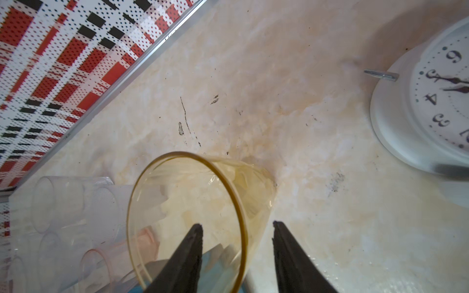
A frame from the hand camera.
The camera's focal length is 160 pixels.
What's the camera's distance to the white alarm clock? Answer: 4.9in
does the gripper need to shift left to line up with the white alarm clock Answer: no
